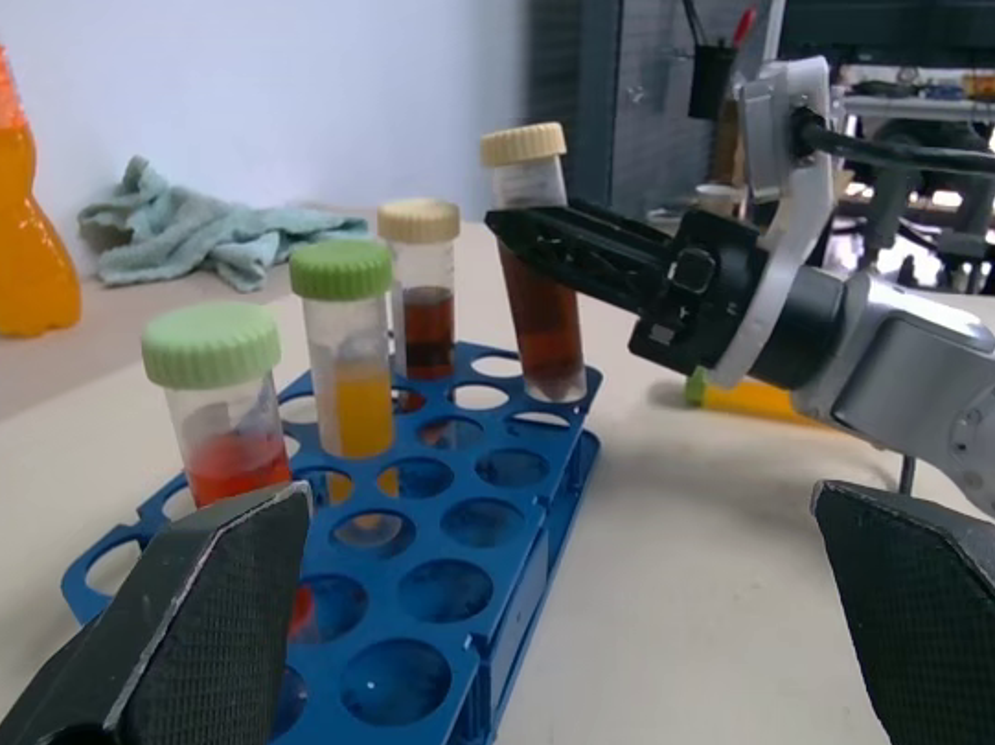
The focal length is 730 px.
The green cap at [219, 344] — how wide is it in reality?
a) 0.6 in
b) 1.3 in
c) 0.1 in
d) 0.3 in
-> b)
